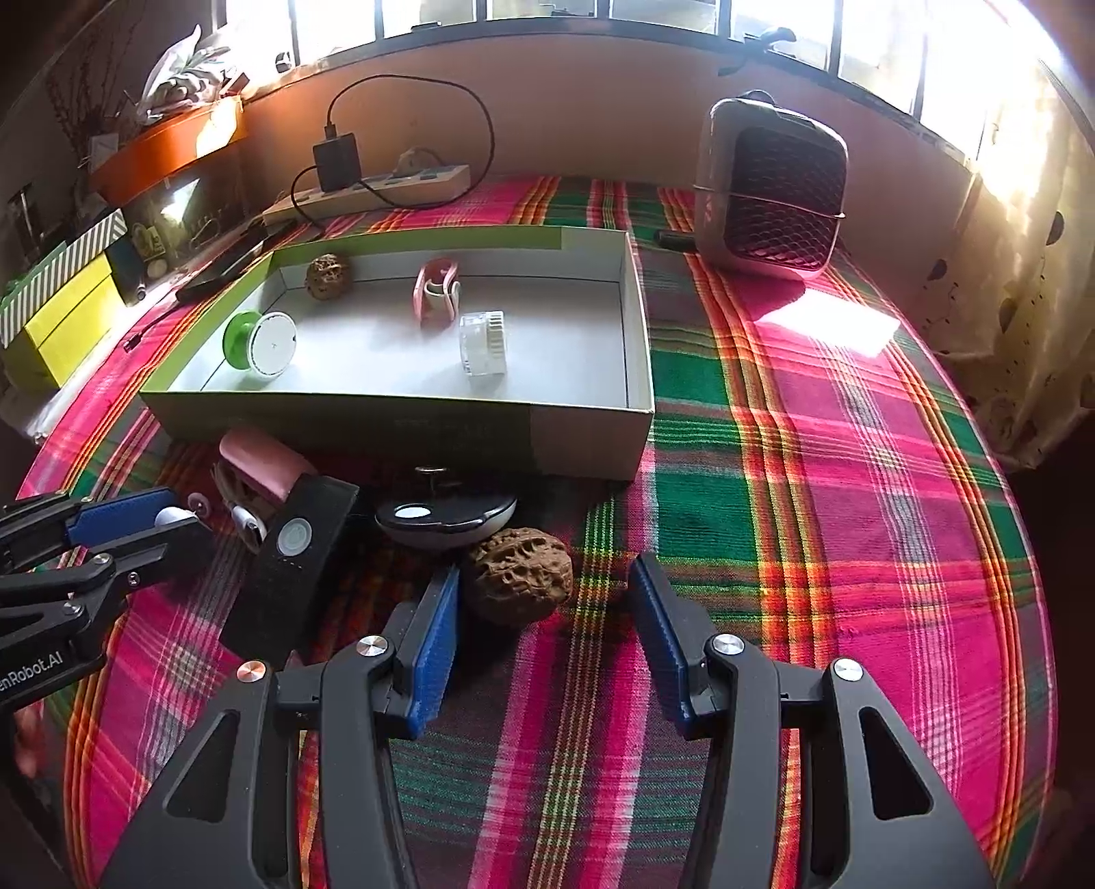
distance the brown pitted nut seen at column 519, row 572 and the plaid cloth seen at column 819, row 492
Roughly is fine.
Approx. 0.13 meters.

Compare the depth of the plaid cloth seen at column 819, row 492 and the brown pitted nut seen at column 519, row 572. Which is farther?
The plaid cloth.

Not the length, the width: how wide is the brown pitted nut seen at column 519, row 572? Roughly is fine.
Approx. 0.03 meters.

